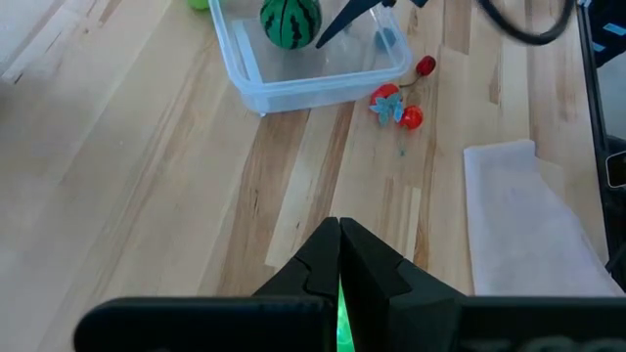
Estimate the true distance between the toy watermelon located at column 290, row 22 and the spot at pixel column 334, row 180. Approx. 157 millimeters
Say the depth of the toy watermelon located at column 290, row 22. Approx. 303 millimeters
The spot at pixel column 487, row 51 nearer to the lens than the spot at pixel column 152, row 92? Write 1 for yes and 0 for no. 0
Where along the depth axis is the spot at pixel column 497, row 39, counting from the camera? Approx. 432 millimeters
distance from camera to the spot at pixel column 334, row 180? Approx. 302 millimeters
Is the spot at pixel column 291, row 66 at a shallower depth than the spot at pixel column 159, row 202? Write 1 for yes and 0 for no. 0
How much distance separates the camera from the spot at pixel column 115, row 221? Approx. 247 millimeters
